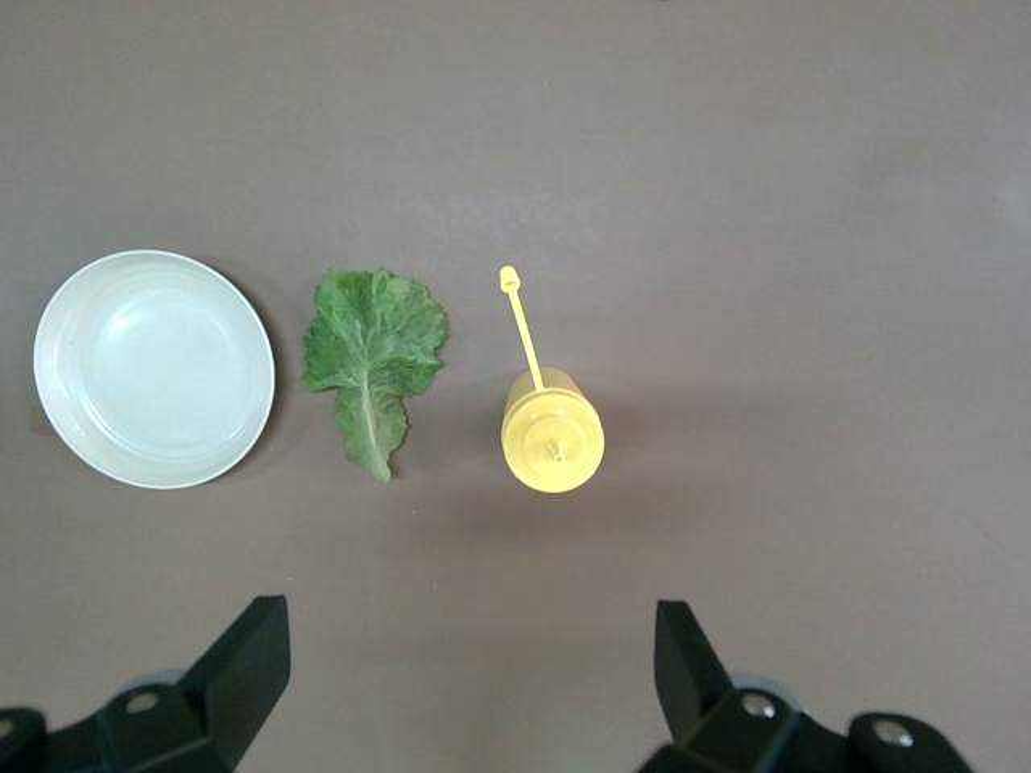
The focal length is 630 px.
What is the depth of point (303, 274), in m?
0.525
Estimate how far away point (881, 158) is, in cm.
51.3
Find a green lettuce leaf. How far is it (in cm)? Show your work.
Position in the image: (377, 330)
Edges: (335, 422), (401, 277)
Size in the image = sqrt((401 - 335)^2 + (422 - 277)^2) = 159 px
True size: about 13.5 cm
Depth = focal length * true size / size in the image = 630 * 13.5 / 159 = 53.5 cm
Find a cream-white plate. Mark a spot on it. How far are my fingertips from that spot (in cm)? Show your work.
Where the fingertips would meet: pixel (478, 615), depth: about 16.4 cm
Cream-white plate: pixel (155, 369), depth: about 52.9 cm
Ahead = object depth - fingertip depth = 52.9 - 16.4 = 36.5 cm
Right of the fingertips: about -30.0 cm
Down from the fingertips: about -7.6 cm
Straight-line distance = sqrt(ahead^2 + right^2 + down^2) = sqrt(36.5^2 + (-30.0)^2 + (-7.6)^2) = 47.9 cm
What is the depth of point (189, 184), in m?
0.515
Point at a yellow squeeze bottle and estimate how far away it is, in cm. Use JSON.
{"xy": [553, 438], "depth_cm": 36.8}
